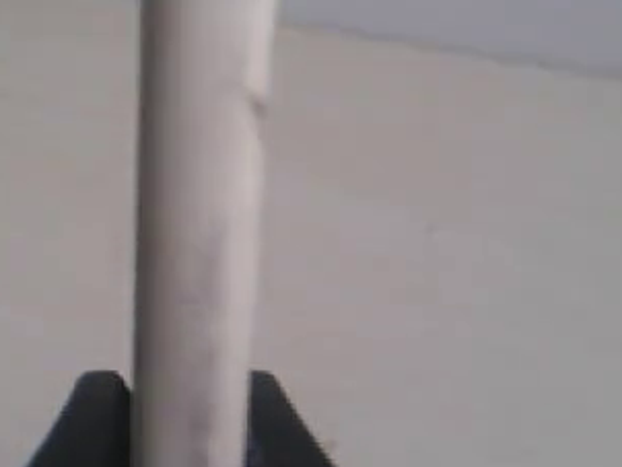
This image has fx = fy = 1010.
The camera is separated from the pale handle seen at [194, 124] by 0.08 metres.
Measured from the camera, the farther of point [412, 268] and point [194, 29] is point [412, 268].
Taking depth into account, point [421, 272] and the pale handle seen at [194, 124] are 0.32 metres apart.
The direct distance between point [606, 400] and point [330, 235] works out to 0.12 metres.
